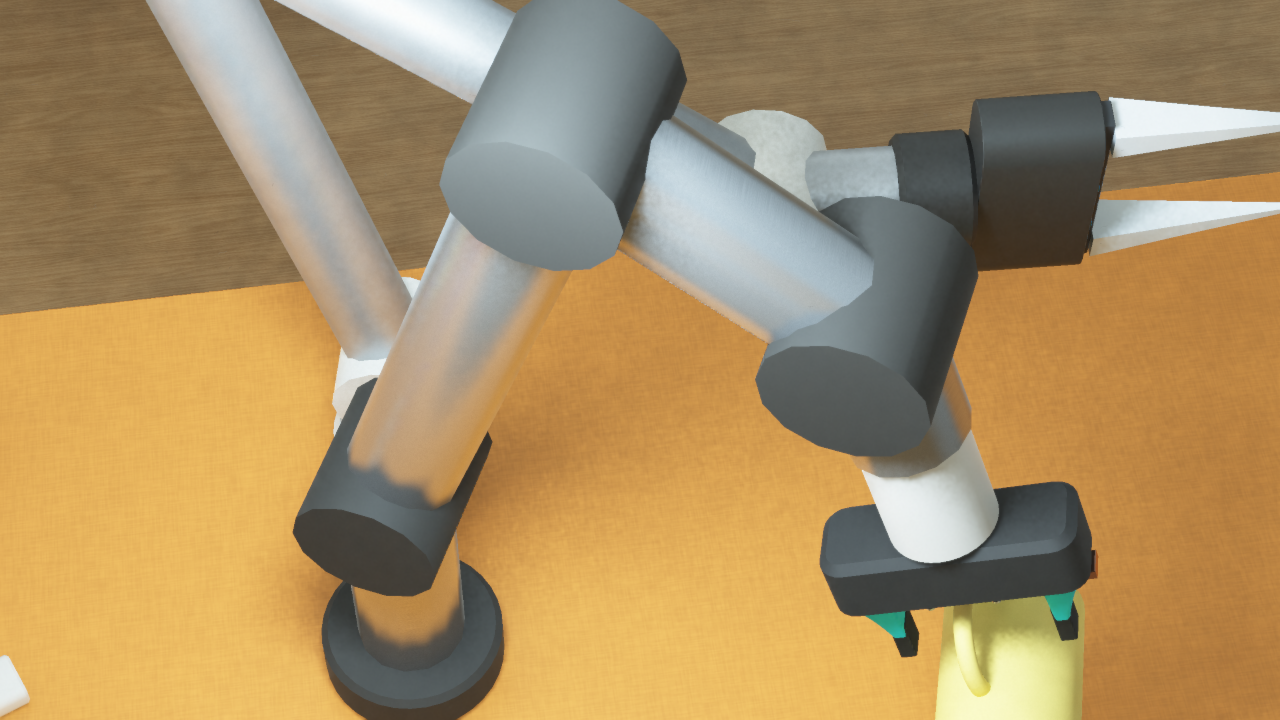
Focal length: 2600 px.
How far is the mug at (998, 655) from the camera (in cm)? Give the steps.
Actual span ≈ 7.5 cm
Edge pixels: (940, 655), (1083, 655)
Span in the image = 1083 - 940 = 143 px
Distance = focal length × actual span / span in the image = 2600 × 7.5 / 143 = 136.4 cm
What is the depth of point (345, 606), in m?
1.57
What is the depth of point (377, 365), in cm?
154.1
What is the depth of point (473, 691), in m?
1.55
